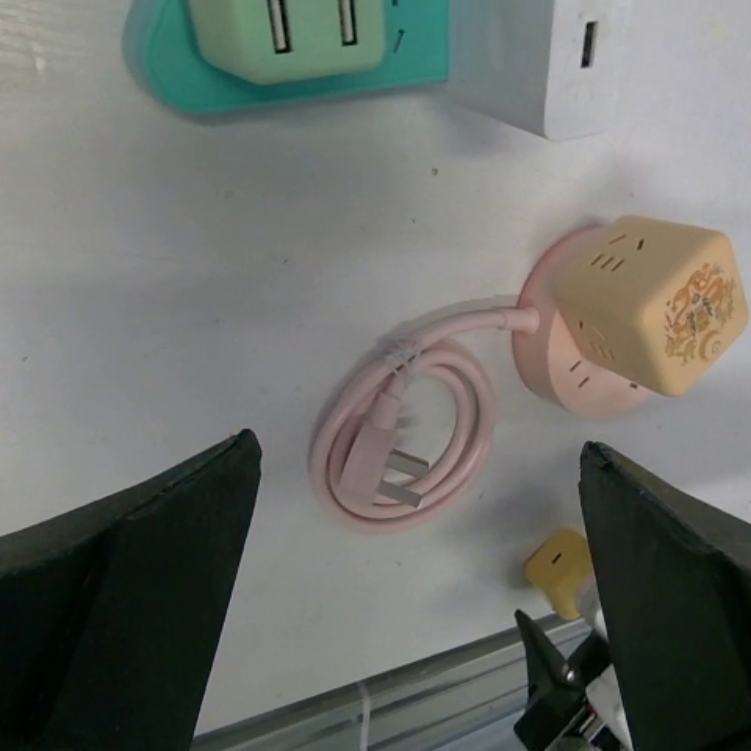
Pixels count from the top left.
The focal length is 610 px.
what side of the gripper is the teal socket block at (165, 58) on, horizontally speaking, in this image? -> Left.
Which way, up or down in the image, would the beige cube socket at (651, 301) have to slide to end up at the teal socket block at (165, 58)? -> Up.
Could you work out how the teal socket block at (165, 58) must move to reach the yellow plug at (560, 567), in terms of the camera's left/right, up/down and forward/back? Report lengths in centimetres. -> Right 15.3 centimetres, down 20.8 centimetres and forward 20.7 centimetres.
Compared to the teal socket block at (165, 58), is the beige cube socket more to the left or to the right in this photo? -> Right.
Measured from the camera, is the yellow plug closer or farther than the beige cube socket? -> Farther.
